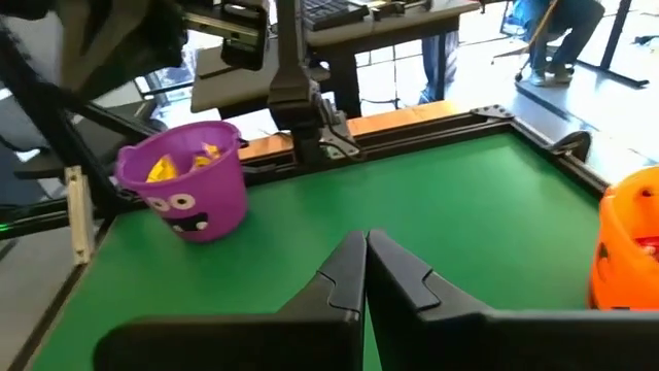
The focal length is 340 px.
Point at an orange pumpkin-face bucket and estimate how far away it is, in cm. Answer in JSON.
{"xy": [625, 262], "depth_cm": 23.0}
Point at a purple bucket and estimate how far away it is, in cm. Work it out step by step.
Position in the image: (198, 201)
Opposite edges: (133, 190), (242, 176)
Apparent size = √((242 - 133)² + (190 - 176)²) = 110 px
True size ≈ 13.2 cm
Depth = focal length · true size / apparent size = 340 · 13.2 / 110 = 40.8 cm
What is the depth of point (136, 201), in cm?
58.1
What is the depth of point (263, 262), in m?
0.443
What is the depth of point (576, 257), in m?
0.378
